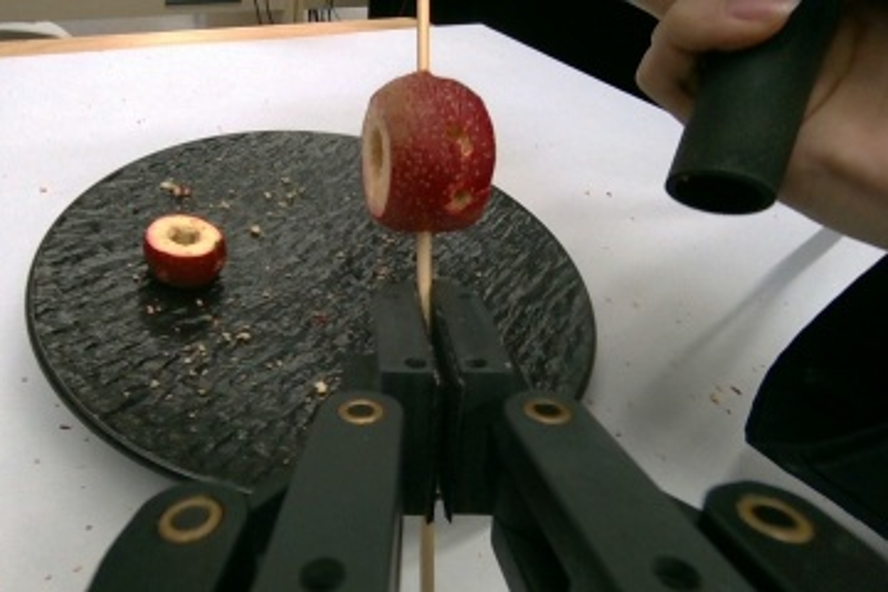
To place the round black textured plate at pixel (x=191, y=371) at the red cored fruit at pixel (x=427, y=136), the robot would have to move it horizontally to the right in the image.
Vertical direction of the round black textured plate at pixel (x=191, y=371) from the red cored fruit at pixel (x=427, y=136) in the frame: down
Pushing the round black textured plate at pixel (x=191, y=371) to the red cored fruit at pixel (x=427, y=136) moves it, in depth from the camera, closer
